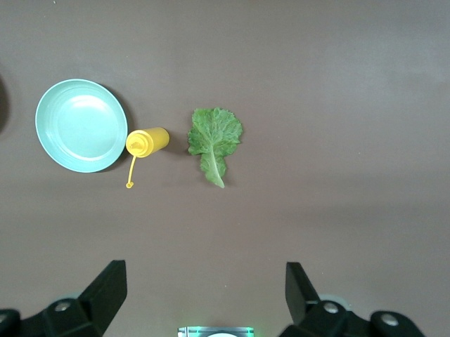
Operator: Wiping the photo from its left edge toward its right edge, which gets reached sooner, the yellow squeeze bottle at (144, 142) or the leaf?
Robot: the yellow squeeze bottle
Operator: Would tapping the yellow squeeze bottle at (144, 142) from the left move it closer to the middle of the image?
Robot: yes
